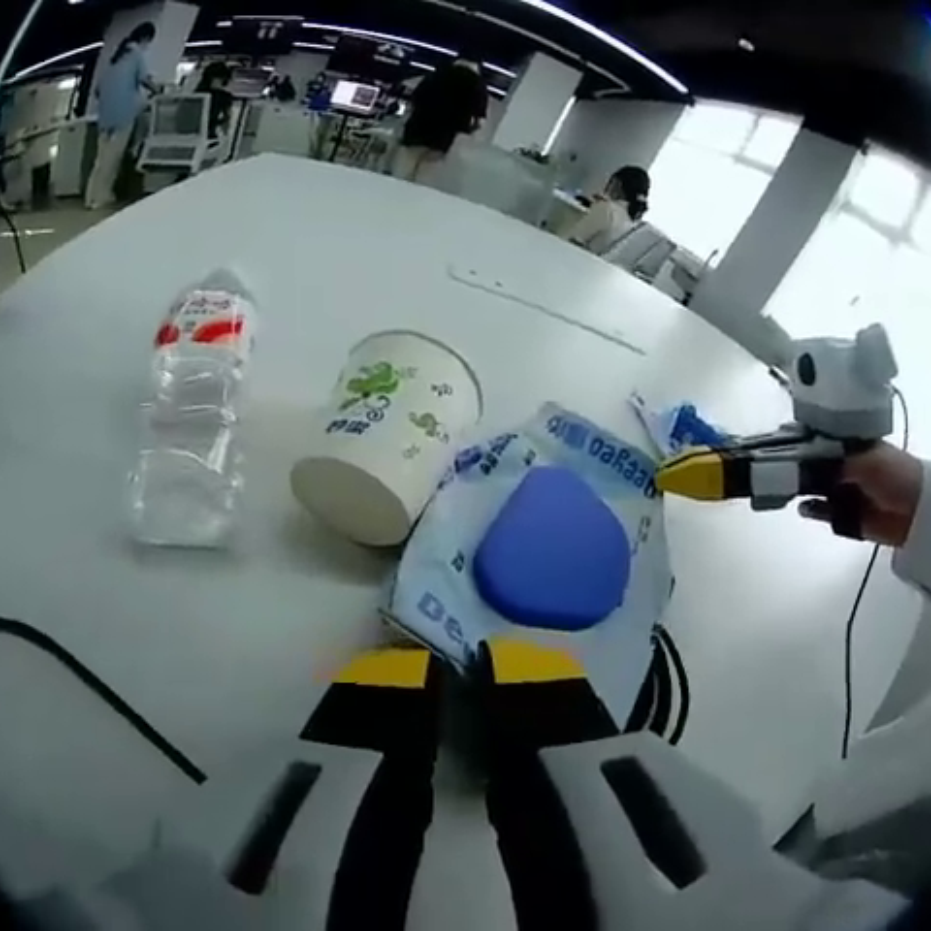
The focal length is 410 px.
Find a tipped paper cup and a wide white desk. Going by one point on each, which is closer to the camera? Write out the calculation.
Tipped paper cup: at (381, 437), depth ≈ 14.7 cm
Wide white desk: at (410, 233), depth ≈ 49.6 cm
Depths: 14.7 < 49.6
Answer: tipped paper cup
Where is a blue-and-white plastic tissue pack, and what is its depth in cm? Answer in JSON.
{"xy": [443, 561], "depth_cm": 14.6}
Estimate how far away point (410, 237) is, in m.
0.483
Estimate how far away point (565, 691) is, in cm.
8.3
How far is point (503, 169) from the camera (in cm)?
129.9
